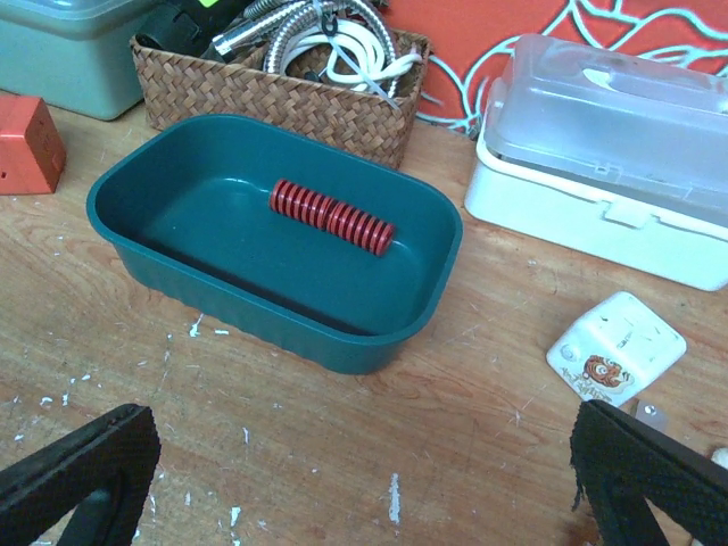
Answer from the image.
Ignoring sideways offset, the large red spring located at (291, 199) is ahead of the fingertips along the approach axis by 29 centimeters.
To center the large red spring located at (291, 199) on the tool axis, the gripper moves 6 centimeters left and 4 centimeters down.
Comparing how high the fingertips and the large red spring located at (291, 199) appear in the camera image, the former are lower.
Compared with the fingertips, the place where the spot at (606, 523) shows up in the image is lower.
